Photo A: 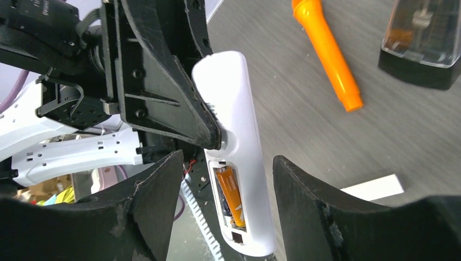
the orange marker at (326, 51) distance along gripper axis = 258 millimeters
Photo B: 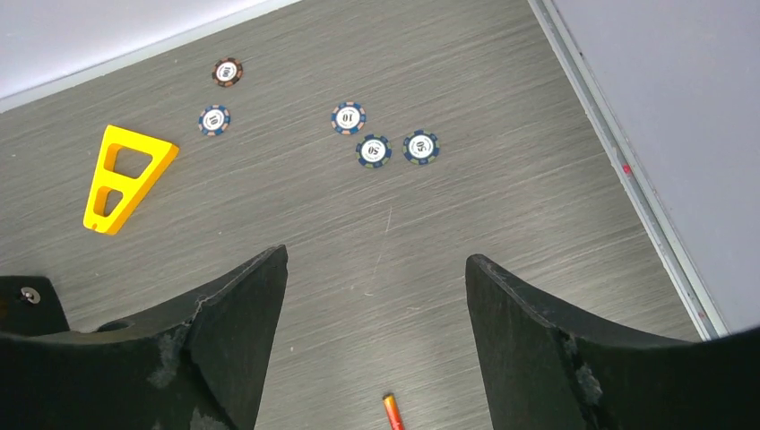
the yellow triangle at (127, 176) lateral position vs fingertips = Left: 308 millimeters
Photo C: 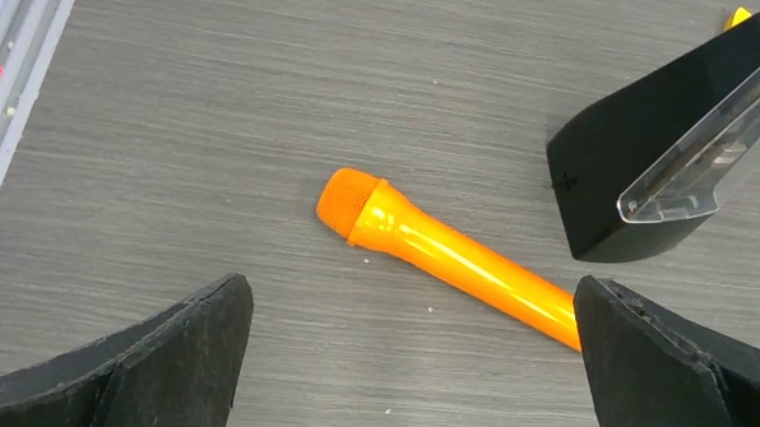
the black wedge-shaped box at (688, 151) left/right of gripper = Right
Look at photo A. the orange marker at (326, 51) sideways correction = Right: 155 millimeters
